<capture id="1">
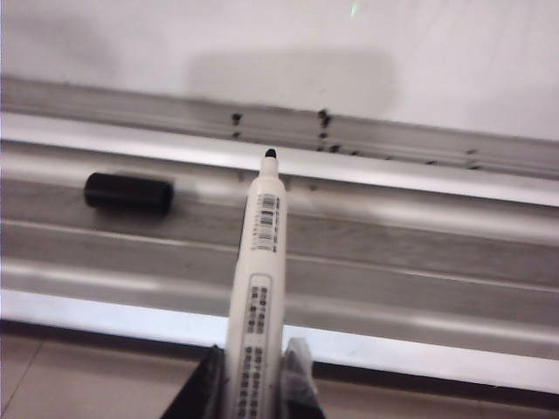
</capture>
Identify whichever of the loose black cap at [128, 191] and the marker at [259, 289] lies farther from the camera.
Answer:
The loose black cap
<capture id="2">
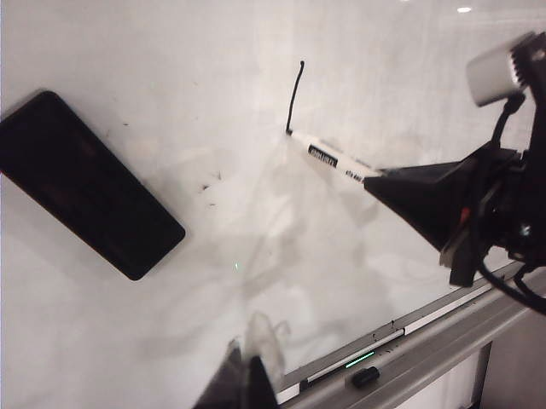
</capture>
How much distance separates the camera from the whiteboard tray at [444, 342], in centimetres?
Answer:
~54.1 centimeters
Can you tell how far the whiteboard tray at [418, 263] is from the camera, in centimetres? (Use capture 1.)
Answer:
~15.9 centimeters
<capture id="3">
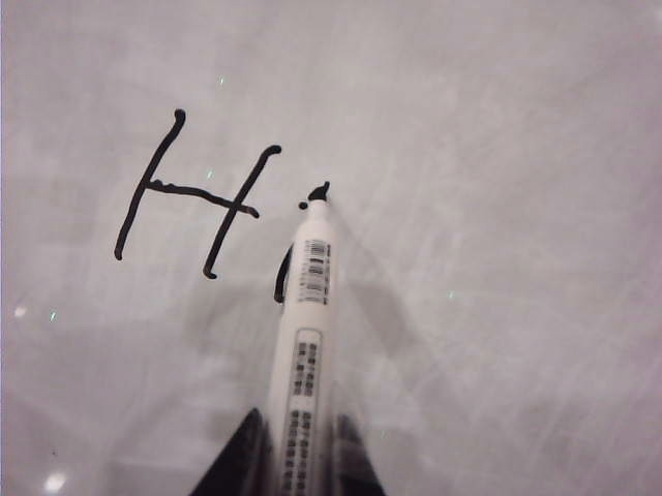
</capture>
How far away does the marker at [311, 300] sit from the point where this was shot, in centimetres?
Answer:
~11.9 centimeters
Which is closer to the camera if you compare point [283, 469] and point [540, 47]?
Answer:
Point [283, 469]
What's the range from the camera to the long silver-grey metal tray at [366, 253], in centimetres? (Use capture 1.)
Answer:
~16.1 centimeters
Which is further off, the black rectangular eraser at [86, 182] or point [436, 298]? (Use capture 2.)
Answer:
Point [436, 298]
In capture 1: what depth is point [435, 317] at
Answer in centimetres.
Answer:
~13.9 centimeters
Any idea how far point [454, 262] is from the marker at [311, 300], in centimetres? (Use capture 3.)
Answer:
~6.7 centimeters
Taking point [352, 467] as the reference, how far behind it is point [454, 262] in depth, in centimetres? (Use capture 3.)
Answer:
~8.2 centimeters
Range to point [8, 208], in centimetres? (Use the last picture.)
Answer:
~18.3 centimeters
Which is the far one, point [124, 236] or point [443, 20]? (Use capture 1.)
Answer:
Point [124, 236]
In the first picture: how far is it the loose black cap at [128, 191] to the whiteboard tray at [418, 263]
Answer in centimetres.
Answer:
~12.1 centimeters
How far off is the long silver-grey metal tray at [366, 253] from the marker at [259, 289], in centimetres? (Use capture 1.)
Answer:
~6.7 centimeters
